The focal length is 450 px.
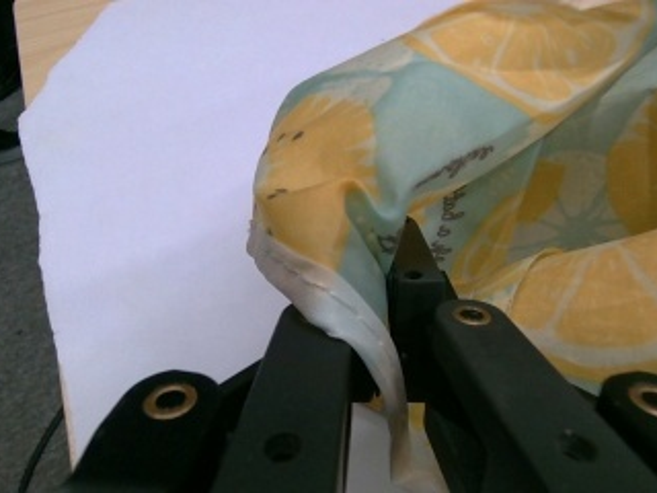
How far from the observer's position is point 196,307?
0.191 meters

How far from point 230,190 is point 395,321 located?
15.8 centimetres

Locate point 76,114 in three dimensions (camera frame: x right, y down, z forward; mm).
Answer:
(-146, -77, 262)

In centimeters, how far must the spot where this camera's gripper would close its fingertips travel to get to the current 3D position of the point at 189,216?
13.3

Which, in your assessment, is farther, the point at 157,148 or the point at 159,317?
the point at 157,148

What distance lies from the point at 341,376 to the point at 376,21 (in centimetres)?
29.7

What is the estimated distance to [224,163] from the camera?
0.773 feet

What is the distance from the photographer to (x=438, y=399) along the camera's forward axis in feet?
0.263

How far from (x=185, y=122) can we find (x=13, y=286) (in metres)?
0.914

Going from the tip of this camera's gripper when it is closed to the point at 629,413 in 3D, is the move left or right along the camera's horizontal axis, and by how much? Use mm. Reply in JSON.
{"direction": "right", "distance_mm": 31}

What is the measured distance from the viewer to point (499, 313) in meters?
0.077

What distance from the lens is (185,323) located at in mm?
187

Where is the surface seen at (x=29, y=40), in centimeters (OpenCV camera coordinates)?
(-22.4, -15.5, 33.8)

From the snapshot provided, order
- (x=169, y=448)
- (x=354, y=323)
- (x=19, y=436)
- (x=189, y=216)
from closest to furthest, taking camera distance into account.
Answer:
1. (x=169, y=448)
2. (x=354, y=323)
3. (x=189, y=216)
4. (x=19, y=436)

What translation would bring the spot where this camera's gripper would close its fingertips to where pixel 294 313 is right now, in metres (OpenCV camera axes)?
(-0.014, 0.017, -0.027)

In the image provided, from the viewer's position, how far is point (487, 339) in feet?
0.227

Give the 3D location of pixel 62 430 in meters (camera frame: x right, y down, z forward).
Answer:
(-0.466, 0.322, 0.787)

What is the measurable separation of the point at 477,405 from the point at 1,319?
1089 millimetres

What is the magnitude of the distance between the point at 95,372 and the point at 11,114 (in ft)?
4.570

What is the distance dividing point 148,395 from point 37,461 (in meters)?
0.909

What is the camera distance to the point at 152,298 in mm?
194

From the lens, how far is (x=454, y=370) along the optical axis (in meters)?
0.067

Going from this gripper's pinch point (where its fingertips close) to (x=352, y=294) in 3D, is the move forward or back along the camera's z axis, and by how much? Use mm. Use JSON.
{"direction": "back", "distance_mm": 31}

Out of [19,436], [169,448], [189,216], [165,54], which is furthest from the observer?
[19,436]

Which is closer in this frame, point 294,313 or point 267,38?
point 294,313

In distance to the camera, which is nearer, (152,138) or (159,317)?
(159,317)

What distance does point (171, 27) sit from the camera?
1.010 feet
